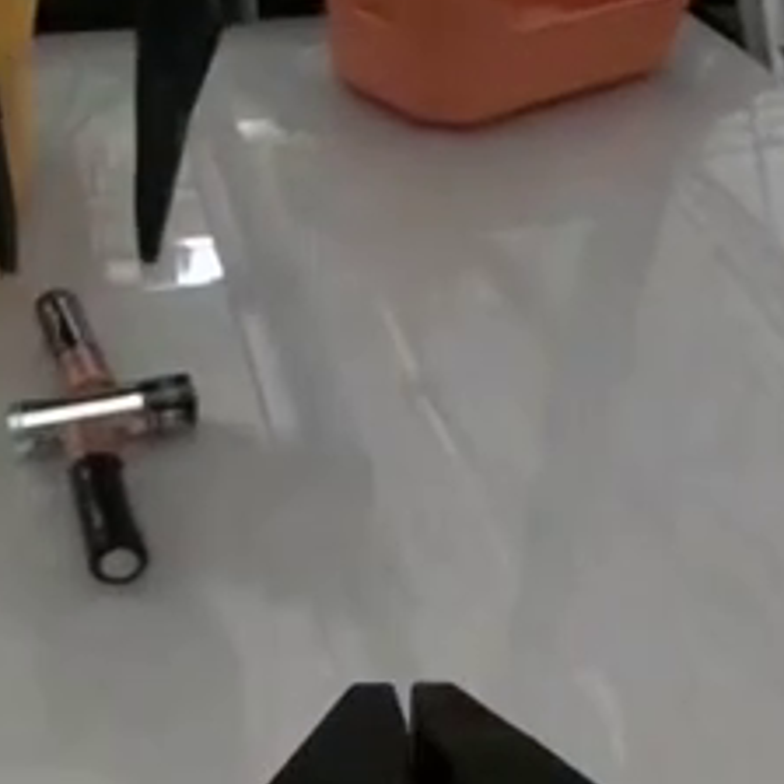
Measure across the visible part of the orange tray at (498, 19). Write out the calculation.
Actual size ≈ 14.5 cm
Opposite edges: (330, 10), (684, 10)
Apparent size = 684 - 330 = 354 px
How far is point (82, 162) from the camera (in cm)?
42.7
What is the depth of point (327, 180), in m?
0.42
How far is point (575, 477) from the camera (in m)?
0.29
